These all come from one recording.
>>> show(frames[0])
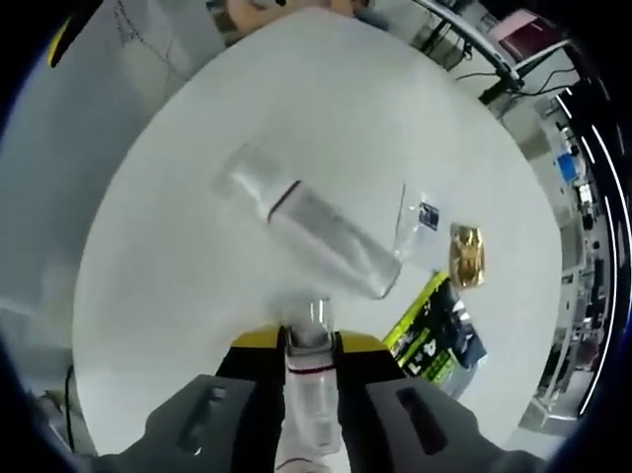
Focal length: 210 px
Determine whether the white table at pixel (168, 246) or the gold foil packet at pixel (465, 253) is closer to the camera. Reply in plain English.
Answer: That would be the white table.
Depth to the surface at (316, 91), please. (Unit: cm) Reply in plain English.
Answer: Close to 16.5 centimetres.
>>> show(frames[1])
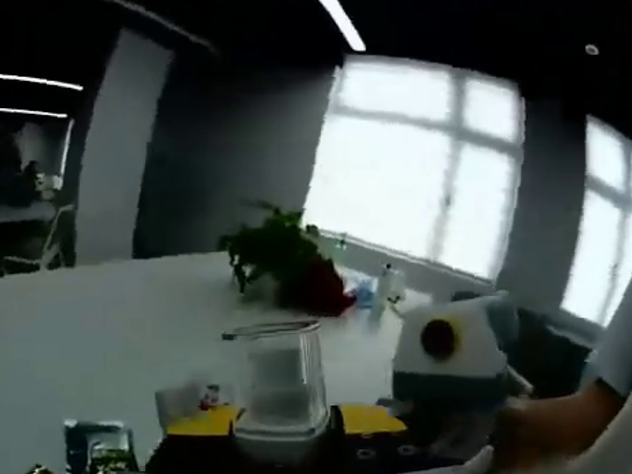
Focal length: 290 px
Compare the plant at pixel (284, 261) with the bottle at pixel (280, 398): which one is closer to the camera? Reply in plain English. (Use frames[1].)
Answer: The bottle is the nearer one.
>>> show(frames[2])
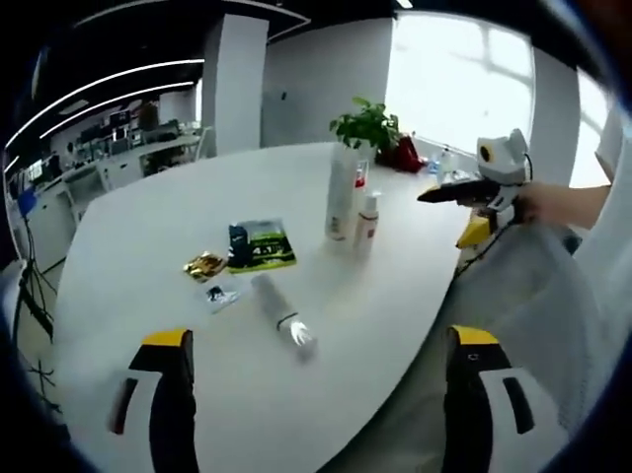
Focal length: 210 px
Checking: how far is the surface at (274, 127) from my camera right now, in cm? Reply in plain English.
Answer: 323.4 centimetres from the camera.
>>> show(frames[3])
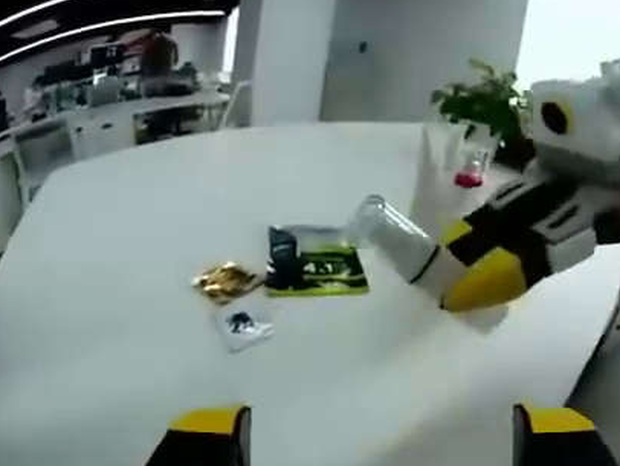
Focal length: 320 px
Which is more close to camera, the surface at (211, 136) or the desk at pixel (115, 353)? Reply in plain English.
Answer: The desk at pixel (115, 353) sits closer.
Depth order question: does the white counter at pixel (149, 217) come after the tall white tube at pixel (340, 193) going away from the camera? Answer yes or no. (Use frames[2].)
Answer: yes
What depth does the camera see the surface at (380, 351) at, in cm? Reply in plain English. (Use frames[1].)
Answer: 84.9 centimetres, roughly.
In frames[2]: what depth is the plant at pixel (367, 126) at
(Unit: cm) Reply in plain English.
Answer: I'd estimate 90.7 centimetres.
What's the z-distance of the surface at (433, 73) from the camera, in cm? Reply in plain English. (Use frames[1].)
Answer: The surface at (433, 73) sits about 219.3 centimetres away.
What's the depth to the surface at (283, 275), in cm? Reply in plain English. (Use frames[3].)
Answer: It's 37.5 centimetres away.
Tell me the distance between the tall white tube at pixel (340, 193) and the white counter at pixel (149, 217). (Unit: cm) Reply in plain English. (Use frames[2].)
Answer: Close to 52.1 centimetres.
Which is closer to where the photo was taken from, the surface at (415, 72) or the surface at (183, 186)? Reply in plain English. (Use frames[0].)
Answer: Pretty sure it's the surface at (183, 186).
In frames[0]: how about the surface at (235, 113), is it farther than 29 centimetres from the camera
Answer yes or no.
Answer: no
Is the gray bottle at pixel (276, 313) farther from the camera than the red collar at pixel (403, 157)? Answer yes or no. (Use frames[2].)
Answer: no
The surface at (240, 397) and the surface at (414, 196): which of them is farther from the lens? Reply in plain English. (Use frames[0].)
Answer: The surface at (414, 196) is farther.
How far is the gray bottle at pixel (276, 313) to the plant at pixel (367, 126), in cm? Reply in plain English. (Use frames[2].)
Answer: It comes to 96.5 centimetres.
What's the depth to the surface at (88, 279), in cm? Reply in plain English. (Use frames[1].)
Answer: Depth: 78.5 centimetres.
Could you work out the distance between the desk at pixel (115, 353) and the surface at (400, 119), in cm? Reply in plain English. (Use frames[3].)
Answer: Roughly 319.3 centimetres in a straight line.
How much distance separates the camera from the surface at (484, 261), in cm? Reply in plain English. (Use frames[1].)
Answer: Roughly 210.1 centimetres.
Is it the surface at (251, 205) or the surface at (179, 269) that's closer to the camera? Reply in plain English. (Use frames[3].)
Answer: The surface at (179, 269) is nearer.
